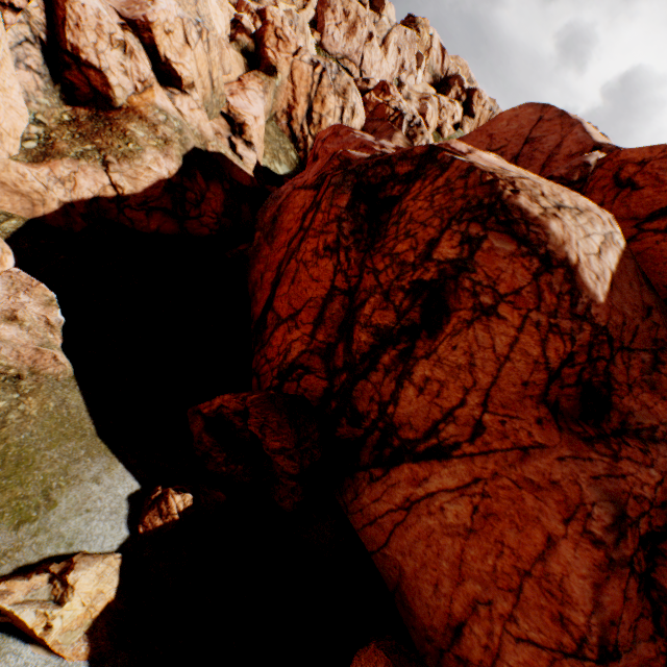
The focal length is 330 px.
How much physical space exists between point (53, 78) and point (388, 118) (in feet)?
106

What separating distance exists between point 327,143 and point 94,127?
440 inches

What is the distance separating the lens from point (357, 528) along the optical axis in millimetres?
11734

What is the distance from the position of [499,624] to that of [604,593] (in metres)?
2.77

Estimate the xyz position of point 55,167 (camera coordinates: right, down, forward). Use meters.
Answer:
(-11.71, -7.01, 14.06)

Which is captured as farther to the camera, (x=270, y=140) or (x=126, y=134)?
(x=270, y=140)

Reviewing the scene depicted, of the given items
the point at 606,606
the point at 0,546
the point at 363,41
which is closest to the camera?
the point at 0,546

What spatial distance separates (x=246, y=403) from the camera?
10883 mm

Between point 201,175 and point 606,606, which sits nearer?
point 606,606

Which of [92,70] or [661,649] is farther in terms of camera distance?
[92,70]

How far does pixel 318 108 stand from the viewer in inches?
1209

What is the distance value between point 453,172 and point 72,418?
46.1 ft

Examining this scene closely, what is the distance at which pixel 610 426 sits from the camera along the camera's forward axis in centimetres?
995

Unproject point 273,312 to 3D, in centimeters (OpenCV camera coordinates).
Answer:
(-257, -92, 1430)

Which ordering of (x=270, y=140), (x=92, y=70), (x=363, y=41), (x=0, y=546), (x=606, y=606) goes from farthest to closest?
(x=363, y=41), (x=270, y=140), (x=92, y=70), (x=606, y=606), (x=0, y=546)

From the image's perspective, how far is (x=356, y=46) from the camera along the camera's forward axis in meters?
40.5

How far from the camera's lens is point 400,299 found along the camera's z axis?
34.8 feet

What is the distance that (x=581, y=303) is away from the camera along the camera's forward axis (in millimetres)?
9352

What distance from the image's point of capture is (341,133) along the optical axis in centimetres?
1742

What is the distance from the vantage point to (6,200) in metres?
12.4

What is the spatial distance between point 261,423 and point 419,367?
5.45 metres

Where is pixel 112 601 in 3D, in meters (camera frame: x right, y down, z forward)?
(-5.00, 6.06, 7.54)

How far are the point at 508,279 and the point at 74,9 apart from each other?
20.6 m
